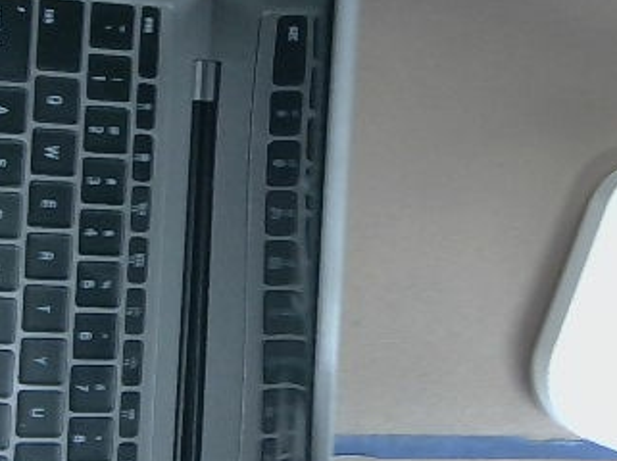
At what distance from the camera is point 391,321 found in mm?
374

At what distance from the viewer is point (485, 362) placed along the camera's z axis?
387 mm

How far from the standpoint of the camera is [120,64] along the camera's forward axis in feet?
1.10

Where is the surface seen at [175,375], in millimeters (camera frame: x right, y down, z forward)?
(-51, 56, 348)

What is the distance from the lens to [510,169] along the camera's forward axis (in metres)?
0.38

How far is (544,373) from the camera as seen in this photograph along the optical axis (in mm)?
388

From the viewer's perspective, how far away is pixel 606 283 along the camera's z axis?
1.274 feet

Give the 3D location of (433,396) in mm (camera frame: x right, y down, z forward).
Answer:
(51, 69, 382)

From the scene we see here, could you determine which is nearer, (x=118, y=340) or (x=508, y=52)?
(x=118, y=340)

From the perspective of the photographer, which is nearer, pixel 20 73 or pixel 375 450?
pixel 20 73

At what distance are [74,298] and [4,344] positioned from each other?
30mm

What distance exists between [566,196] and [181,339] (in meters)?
0.17

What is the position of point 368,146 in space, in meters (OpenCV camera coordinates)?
(0.024, -0.034, 0.366)

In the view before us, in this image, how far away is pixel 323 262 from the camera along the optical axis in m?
0.13

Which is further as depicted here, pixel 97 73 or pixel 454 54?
pixel 454 54

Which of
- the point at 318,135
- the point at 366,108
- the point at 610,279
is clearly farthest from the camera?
the point at 610,279

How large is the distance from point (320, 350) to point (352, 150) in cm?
23.5

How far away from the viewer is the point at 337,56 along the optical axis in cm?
12.9

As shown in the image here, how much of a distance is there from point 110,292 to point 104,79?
8.1cm

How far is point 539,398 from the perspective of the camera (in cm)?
39.4

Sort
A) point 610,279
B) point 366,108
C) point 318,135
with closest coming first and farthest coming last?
1. point 318,135
2. point 366,108
3. point 610,279

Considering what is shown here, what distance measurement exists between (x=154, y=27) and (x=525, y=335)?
7.93 inches

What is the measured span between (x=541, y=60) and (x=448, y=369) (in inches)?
5.37
